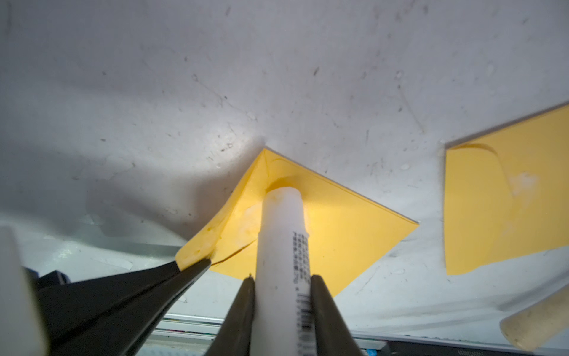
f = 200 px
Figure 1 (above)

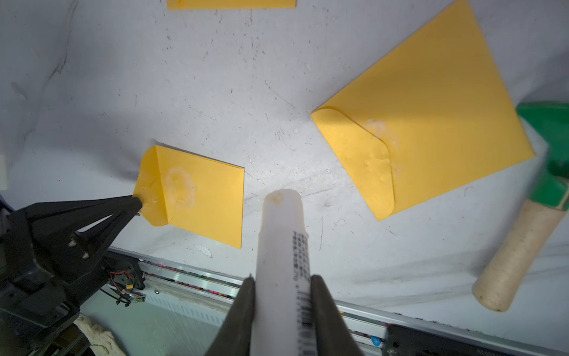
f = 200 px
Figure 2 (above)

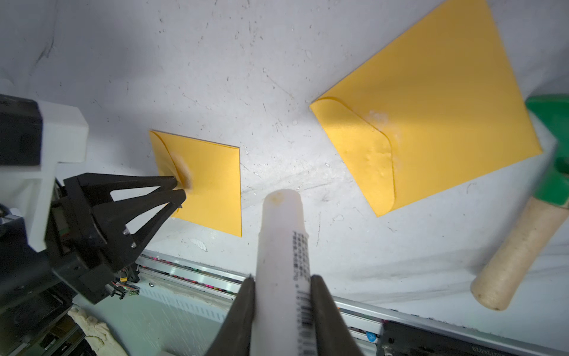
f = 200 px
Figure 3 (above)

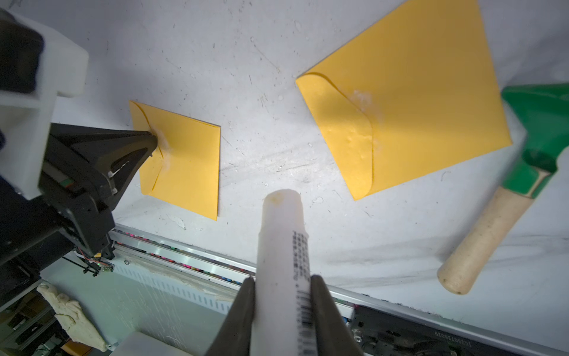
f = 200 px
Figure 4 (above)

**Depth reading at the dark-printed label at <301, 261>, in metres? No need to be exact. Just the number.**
0.08

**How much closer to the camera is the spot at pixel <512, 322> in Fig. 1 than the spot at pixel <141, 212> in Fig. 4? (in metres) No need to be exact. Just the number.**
0.12

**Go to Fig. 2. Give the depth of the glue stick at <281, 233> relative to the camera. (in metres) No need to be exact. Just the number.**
0.09

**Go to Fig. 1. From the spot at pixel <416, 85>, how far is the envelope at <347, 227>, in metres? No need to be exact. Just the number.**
0.08

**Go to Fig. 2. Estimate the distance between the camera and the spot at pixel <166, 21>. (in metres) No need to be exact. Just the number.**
0.17

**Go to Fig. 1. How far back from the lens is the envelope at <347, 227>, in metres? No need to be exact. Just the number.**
0.13

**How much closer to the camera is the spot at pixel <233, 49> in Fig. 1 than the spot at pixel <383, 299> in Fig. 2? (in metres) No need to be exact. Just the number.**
0.15

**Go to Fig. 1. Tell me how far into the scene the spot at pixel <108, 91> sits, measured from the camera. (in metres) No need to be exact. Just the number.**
0.09

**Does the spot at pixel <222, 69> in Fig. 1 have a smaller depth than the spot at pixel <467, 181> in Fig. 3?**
Yes

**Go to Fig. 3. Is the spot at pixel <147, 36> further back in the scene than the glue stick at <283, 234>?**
Yes

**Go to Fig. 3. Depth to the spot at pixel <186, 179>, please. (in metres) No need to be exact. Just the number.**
0.24

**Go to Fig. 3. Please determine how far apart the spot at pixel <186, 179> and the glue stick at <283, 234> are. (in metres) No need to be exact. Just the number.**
0.18

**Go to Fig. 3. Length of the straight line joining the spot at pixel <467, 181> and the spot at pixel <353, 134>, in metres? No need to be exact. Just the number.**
0.09

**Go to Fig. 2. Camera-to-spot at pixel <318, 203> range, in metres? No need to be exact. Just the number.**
0.20

